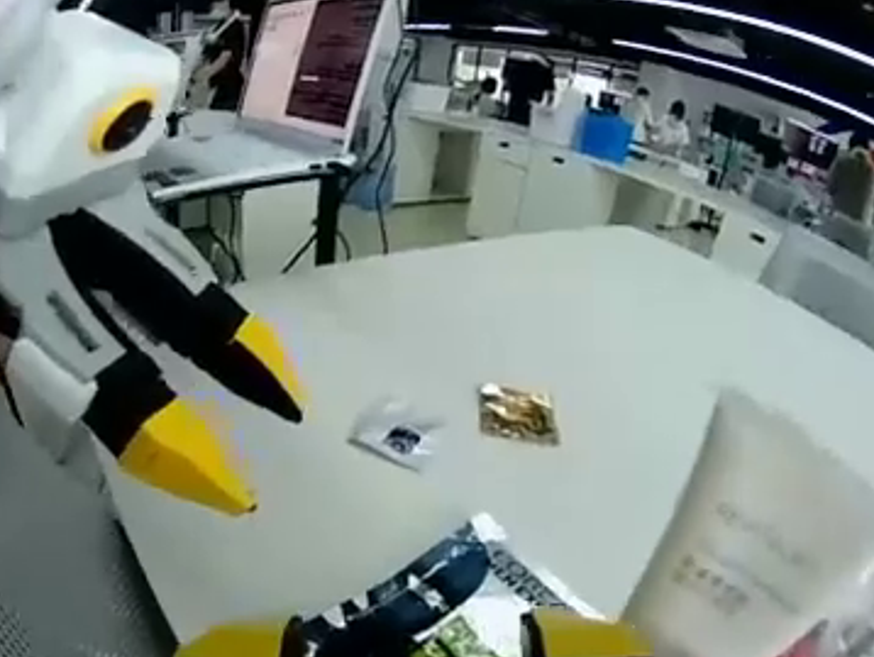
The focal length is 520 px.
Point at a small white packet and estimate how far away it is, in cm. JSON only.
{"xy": [389, 428], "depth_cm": 37.5}
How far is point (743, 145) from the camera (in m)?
3.79
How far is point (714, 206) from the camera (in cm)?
198.4
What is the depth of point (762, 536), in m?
0.10
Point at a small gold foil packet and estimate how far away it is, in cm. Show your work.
Pixel: (513, 413)
Edges: (478, 406), (555, 422)
Size in the image = sqrt((555 - 478)^2 + (422 - 406)^2) = 79 px
Physical size: about 6.4 cm
Distance = focal length * physical size / size in the image = 520 * 6.4 / 79 = 42.1 cm
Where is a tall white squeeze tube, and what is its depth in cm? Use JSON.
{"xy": [775, 531], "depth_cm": 9.5}
